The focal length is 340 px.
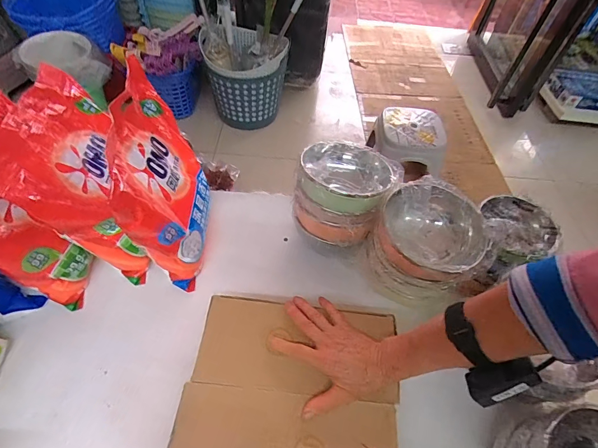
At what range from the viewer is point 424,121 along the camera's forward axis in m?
1.376

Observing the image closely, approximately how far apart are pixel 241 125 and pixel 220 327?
1.417 m

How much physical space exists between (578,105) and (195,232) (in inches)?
82.09

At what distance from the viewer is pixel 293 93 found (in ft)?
6.136

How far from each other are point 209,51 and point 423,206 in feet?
4.278

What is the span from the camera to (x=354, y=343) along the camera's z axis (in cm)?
44.8

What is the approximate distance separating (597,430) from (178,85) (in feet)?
5.716

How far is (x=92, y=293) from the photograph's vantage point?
2.060 ft

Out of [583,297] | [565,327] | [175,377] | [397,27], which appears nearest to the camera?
[583,297]

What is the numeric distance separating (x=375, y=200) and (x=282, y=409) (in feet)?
1.091

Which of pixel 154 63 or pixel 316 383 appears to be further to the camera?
pixel 154 63

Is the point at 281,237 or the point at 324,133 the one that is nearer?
the point at 281,237

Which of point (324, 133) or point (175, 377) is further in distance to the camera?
point (324, 133)

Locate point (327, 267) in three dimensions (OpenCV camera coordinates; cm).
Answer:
(5.9, 9.0, 70.0)

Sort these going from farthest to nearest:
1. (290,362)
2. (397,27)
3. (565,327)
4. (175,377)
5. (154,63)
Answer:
(397,27) → (154,63) → (175,377) → (290,362) → (565,327)

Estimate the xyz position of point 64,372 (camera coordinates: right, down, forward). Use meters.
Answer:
(-0.383, 0.241, 0.560)

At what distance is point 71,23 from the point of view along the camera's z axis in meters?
1.553

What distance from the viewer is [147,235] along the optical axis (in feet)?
1.753

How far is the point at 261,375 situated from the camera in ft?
1.490

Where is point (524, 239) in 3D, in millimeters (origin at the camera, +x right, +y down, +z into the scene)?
(373, 25, 568)

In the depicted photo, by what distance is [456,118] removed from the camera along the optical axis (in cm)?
187.7

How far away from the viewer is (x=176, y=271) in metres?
0.627

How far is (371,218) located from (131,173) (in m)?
0.382
